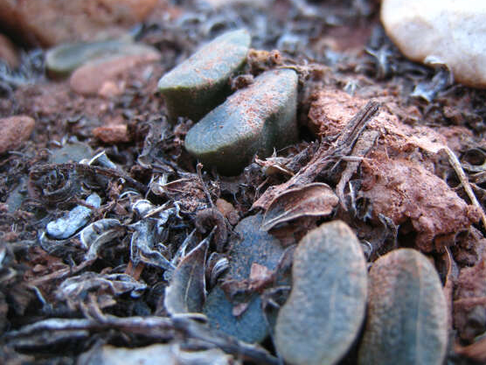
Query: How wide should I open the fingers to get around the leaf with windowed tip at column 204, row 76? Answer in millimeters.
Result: 9 mm.
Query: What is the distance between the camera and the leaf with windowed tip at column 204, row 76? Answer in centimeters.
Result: 7.8 cm.
